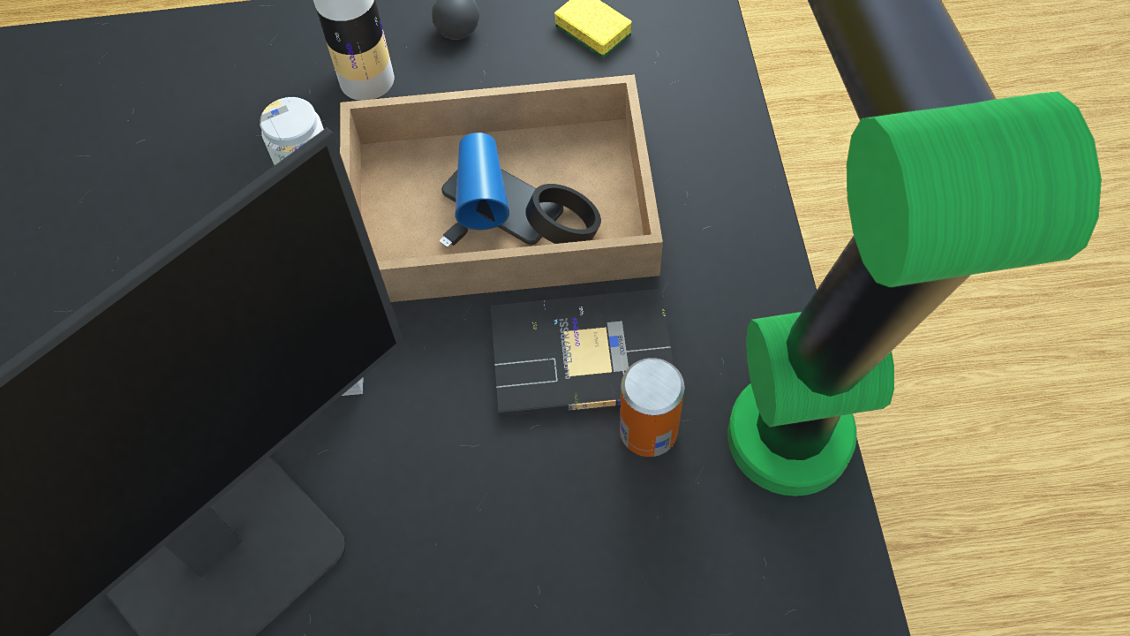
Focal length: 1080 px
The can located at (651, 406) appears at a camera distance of 1.11 m.
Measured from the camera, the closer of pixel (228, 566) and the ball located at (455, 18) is pixel (228, 566).
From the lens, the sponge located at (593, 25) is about 1.50 m away.
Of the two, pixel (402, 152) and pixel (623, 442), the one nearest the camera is pixel (623, 442).
